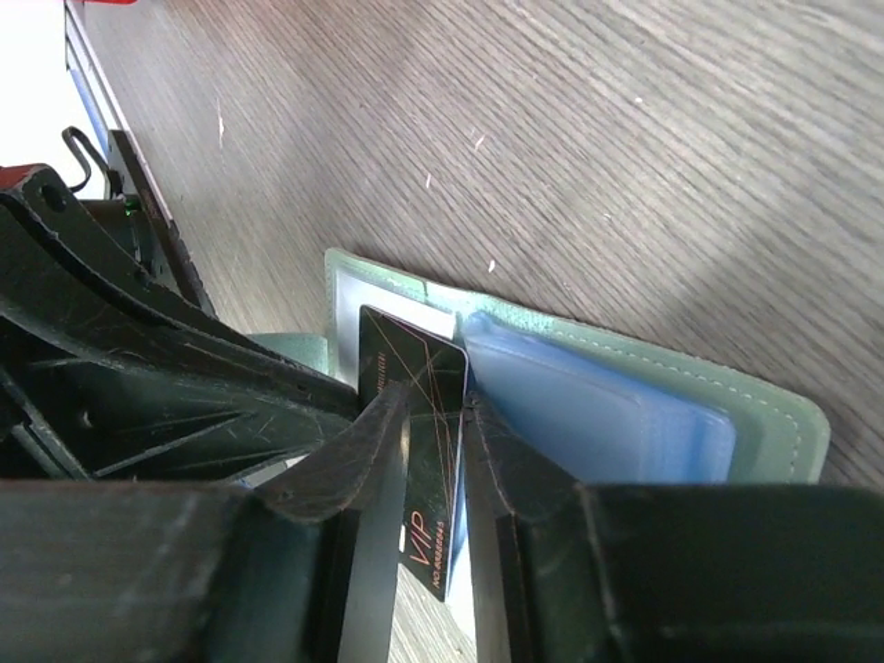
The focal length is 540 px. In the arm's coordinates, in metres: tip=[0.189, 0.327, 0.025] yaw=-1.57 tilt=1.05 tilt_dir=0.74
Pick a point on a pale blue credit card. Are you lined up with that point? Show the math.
Pale blue credit card: at (594, 406)
Going straight down, the gripper lands at: (443, 393)
Gap right in the image ≈ 0.048 m
Gap up in the image ≈ 0.009 m, ignoring height (the point only appears below the landing spot because of the viewpoint)
Image right, in the arm's axes = (cos(yaw), sin(yaw)) = (cos(-1.57), sin(-1.57)) = (0.001, -1.000)
Image up, in the arm's axes = (-sin(yaw), cos(yaw)) = (1.000, 0.001)
Move = gap right × image right + gap up × image up = 0.048 × (0.001, -1.000) + 0.009 × (1.000, 0.001) = (0.009, -0.048) m
New position = tip + move = (0.189, 0.327) + (0.009, -0.048) = (0.198, 0.279) m
Length of the move = √(0.009² + (-0.048)²) = 0.049 m
Lined up (within 0.02 m)? 0.049 ≥ 0.02, so no
